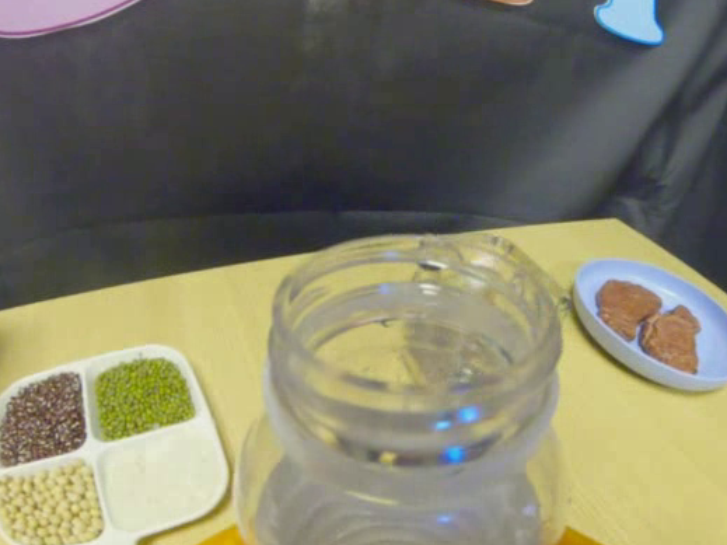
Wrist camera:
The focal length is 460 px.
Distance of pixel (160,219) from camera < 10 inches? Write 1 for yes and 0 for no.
0
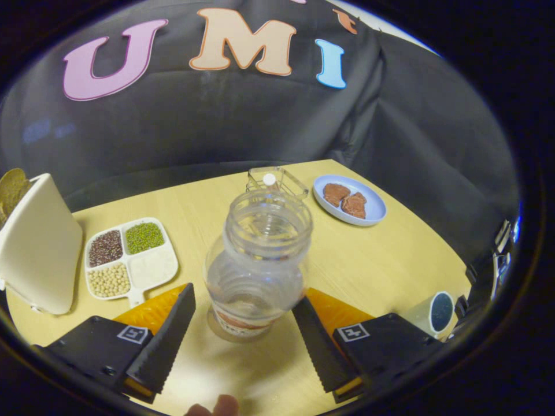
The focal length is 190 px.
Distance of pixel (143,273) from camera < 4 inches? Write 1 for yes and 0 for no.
0
